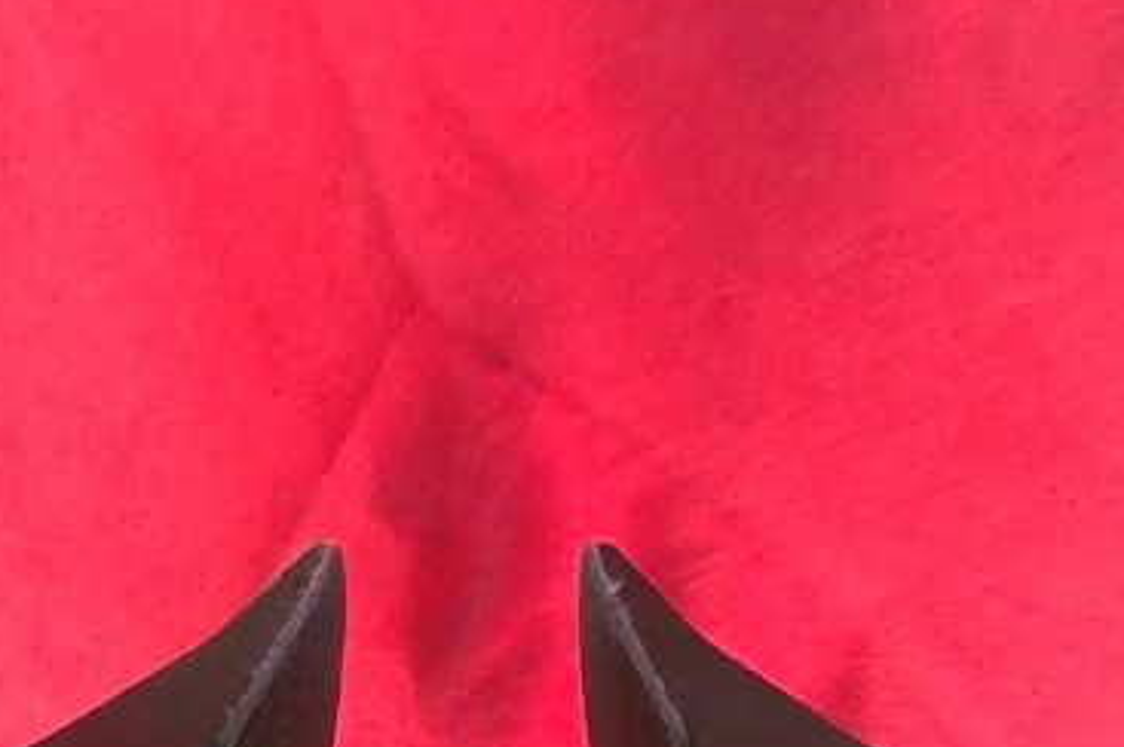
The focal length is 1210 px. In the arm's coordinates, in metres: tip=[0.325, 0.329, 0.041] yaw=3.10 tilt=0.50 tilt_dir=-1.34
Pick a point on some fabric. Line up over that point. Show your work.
Fabric: pixel (117, 133)
Spot straight below the gripper: (483, 491)
Error right in the picture ≈ -0.048 m
Error up in the picture ≈ 0.048 m
Picture right, in the arm's axes = (cos(yaw), sin(yaw)) = (cos(3.10), sin(3.10)) = (-0.999, 0.042)
Picture up, in the arm's axes = (-sin(yaw), cos(yaw)) = (-0.042, -0.999)
Move = error right × picture right + error up × picture up = -0.048 × (-0.999, 0.042) + 0.048 × (-0.042, -0.999) = (0.046, -0.050) m
Goal = tip + move = (0.325, 0.329) + (0.046, -0.050) = (0.371, 0.279) m
Distance to move = √(0.046² + (-0.050)²) = 0.068 m
Lined up already (within 0.02 m)? 0.068 ≥ 0.02, so no
